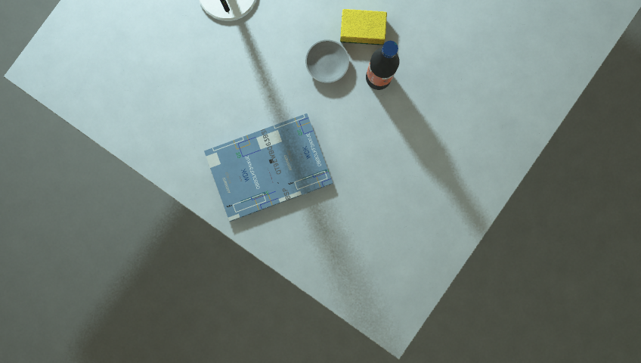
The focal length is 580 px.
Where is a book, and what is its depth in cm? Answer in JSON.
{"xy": [268, 167], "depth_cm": 130.7}
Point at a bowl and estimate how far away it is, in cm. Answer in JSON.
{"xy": [327, 60], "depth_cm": 133.7}
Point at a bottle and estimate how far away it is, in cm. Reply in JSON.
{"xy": [382, 66], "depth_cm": 117.1}
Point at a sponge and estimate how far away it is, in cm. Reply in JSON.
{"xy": [363, 26], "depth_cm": 130.4}
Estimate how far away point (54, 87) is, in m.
1.34
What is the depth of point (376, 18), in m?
1.30
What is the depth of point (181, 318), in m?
2.02
